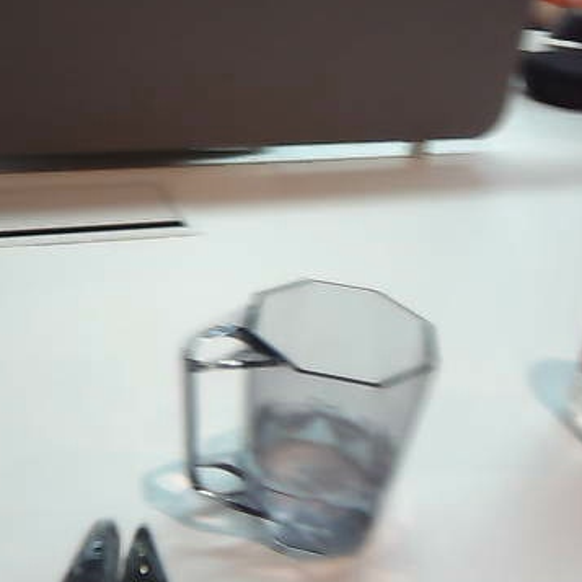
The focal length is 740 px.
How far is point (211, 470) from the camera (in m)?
0.357
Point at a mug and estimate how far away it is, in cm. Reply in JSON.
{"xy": [325, 413], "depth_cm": 29.0}
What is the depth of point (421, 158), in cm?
83.3
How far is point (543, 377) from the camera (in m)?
0.472
